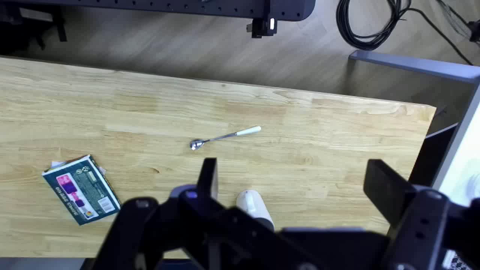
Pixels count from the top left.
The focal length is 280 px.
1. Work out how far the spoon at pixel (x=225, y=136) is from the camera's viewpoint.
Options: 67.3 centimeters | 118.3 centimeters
67.3 centimeters
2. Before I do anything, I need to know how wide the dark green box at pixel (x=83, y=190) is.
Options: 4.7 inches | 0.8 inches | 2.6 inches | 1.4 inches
4.7 inches
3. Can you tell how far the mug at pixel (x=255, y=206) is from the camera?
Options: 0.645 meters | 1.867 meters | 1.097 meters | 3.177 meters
0.645 meters
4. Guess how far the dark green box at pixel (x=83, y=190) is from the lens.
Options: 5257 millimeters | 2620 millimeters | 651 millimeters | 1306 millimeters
651 millimeters
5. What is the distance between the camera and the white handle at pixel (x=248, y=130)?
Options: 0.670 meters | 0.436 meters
0.670 meters
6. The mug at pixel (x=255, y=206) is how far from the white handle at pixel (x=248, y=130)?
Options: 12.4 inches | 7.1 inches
7.1 inches
